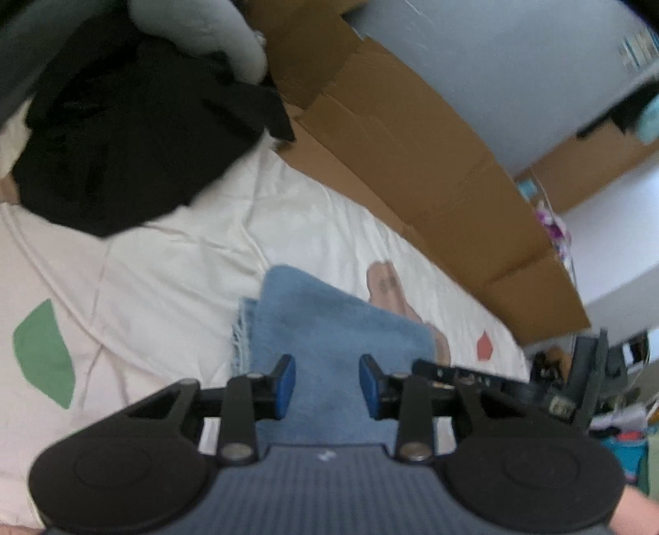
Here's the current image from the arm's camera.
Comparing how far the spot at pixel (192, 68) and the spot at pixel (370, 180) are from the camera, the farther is the spot at pixel (370, 180).
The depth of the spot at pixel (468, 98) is 17 in.
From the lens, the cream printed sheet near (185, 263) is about 10 in away.
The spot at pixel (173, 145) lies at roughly 10 in from the camera.
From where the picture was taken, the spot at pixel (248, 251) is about 12 in away.
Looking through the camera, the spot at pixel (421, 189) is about 21 in away.
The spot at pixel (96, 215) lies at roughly 8 in from the camera.
